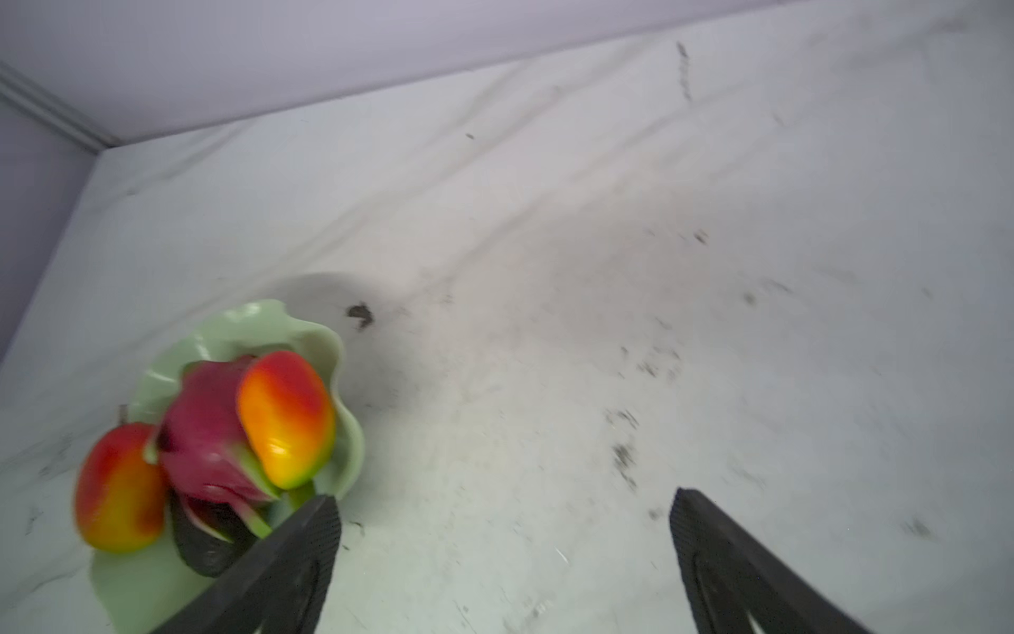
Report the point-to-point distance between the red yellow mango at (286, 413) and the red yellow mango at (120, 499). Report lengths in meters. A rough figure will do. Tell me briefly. Straight line: 0.15 m.
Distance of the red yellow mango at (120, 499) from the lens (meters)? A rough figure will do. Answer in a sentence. That's 0.24 m.
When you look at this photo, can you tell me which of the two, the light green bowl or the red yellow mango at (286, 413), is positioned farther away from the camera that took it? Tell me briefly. The light green bowl, I'd say.
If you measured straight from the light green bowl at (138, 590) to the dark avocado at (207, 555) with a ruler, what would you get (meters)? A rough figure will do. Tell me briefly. Roughly 0.05 m.
